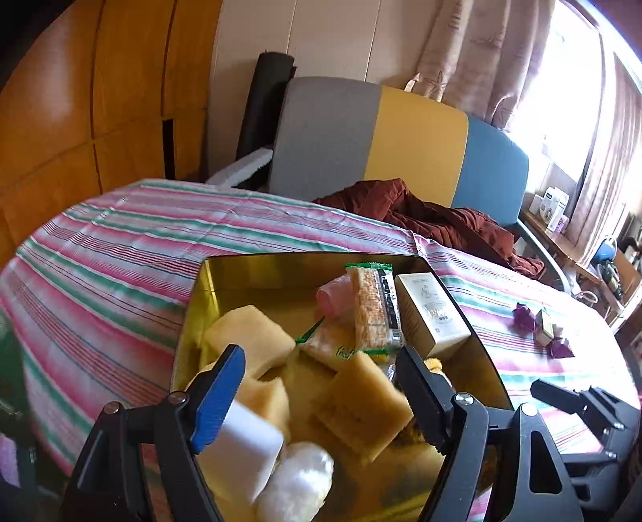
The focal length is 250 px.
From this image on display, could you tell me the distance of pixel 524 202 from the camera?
1031mm

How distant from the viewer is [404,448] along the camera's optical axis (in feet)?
0.568

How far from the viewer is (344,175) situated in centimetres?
89.4

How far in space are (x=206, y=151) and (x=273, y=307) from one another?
50.16 inches

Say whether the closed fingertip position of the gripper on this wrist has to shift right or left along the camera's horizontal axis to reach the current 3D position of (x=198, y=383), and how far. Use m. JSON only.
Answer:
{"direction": "left", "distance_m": 0.046}

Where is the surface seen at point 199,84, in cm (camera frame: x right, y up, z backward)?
(-59.2, 97.0, -81.7)

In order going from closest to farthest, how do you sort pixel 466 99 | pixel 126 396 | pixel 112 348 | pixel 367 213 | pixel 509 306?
pixel 126 396
pixel 112 348
pixel 509 306
pixel 367 213
pixel 466 99

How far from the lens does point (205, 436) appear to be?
6.4cm

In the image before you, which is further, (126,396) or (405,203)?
(405,203)

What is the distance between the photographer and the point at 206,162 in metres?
1.173

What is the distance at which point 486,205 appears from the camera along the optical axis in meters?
0.837

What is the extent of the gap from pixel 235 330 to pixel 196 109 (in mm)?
1256

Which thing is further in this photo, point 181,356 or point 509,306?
point 509,306

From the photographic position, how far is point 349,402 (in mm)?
159

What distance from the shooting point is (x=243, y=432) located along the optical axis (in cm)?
9.6

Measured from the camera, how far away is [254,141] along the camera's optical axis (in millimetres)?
919

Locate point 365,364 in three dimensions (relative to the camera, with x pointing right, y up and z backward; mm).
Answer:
(32, -58, -163)

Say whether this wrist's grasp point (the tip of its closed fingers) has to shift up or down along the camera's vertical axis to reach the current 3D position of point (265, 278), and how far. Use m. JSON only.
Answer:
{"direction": "up", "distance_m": 0.038}

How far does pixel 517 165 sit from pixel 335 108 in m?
0.827

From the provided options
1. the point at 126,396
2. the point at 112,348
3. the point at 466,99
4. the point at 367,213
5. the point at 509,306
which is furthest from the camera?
the point at 466,99

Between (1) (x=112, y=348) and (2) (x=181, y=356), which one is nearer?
(2) (x=181, y=356)

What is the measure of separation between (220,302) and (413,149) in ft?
2.897

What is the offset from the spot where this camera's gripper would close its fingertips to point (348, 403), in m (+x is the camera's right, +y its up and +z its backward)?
(0.021, -0.052, -0.029)

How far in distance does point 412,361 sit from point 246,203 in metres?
0.453

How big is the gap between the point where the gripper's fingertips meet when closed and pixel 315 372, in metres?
0.107

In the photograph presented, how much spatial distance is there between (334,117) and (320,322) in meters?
0.857

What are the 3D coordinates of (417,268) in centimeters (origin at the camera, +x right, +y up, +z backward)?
(12.7, 1.6, -30.3)
